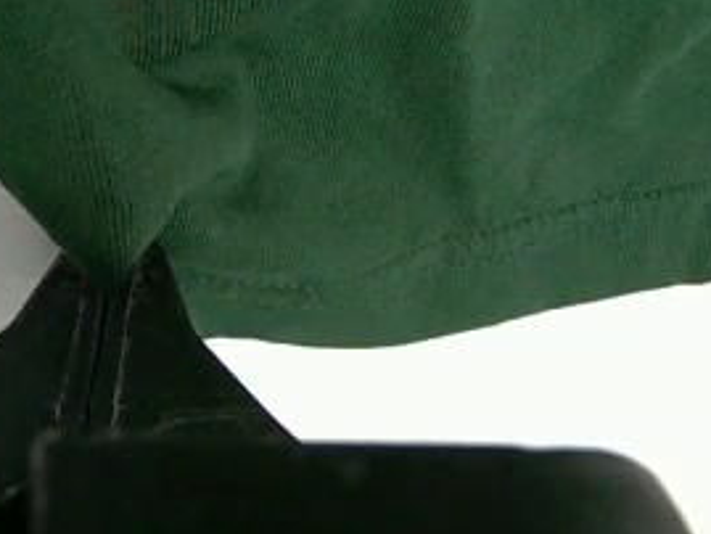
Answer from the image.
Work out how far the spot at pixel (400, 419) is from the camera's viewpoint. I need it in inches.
Around 9.6in.

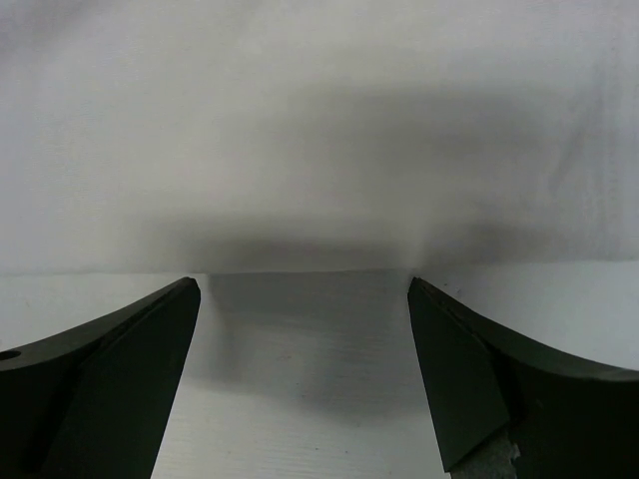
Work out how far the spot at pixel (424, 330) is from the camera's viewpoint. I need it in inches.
Around 5.1in.

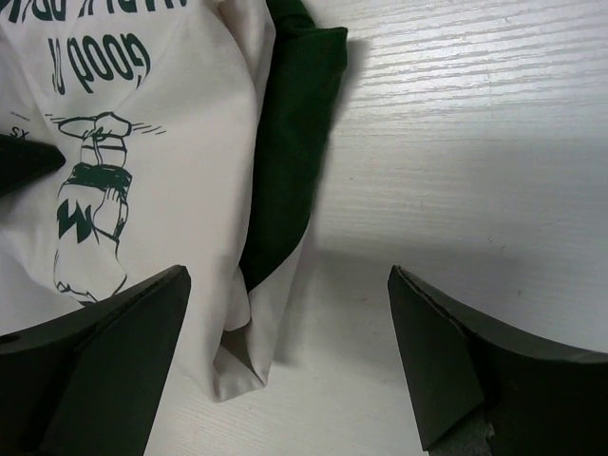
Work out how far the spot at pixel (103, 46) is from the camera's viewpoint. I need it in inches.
Around 7.6in.

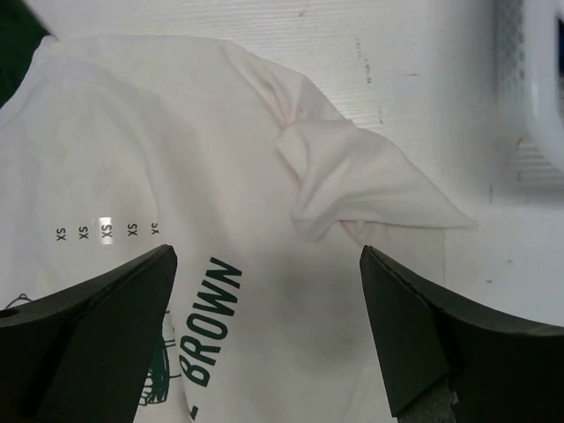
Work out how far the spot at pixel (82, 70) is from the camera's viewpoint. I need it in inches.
Around 11.0in.

